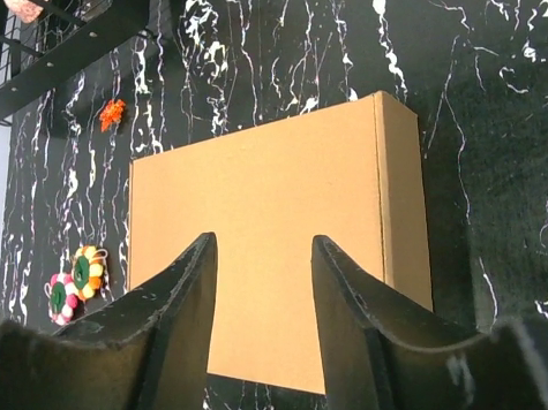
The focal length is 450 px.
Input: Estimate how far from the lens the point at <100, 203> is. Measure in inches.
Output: 22.8 in
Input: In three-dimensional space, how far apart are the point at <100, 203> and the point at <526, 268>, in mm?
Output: 485 mm
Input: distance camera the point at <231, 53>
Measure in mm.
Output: 454 mm
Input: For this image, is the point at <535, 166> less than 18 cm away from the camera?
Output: no
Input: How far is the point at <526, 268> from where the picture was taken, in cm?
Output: 27.1 cm
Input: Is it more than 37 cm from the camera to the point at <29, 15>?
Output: yes
